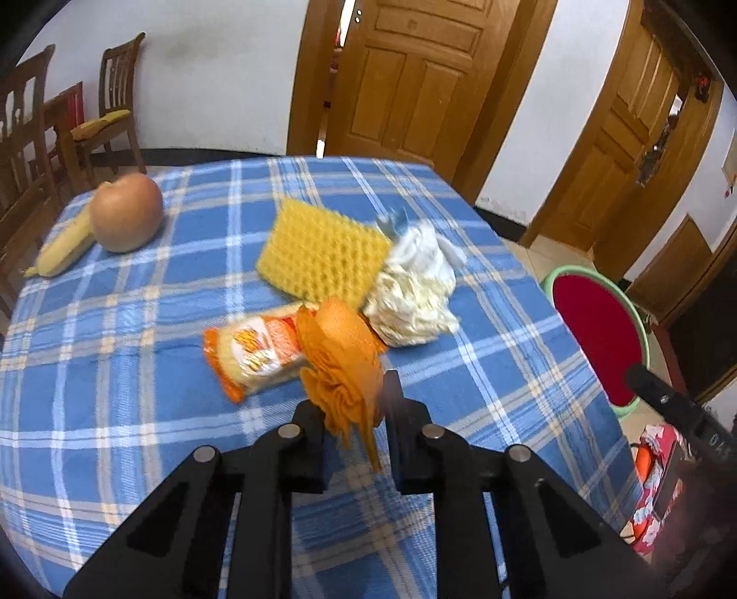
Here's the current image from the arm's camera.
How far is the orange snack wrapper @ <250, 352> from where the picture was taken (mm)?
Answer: 139mm
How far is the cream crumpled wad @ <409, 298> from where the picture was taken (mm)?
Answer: 165mm
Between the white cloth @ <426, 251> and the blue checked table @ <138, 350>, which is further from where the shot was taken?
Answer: the white cloth
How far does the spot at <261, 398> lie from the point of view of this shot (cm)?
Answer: 14.5cm
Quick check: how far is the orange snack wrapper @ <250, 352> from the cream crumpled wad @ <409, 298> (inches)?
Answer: 3.7in
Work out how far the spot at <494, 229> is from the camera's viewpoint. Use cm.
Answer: 138.9cm
